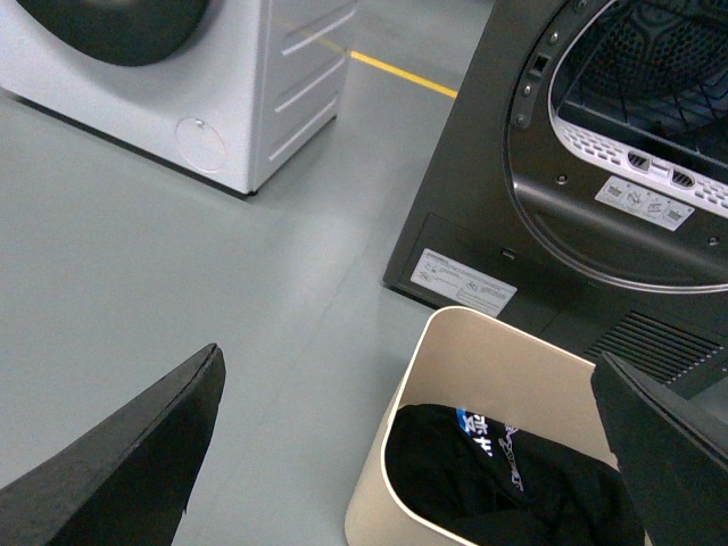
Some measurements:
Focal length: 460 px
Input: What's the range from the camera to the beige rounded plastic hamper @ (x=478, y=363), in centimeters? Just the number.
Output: 60.3
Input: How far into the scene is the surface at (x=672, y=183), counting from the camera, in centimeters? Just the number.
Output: 61.3
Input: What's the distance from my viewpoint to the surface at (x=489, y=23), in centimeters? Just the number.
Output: 53.9
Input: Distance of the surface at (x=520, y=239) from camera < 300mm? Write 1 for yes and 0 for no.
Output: 0
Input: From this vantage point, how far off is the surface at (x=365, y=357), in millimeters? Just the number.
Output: 756
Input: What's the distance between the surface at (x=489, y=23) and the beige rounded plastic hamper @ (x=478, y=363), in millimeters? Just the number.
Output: 423
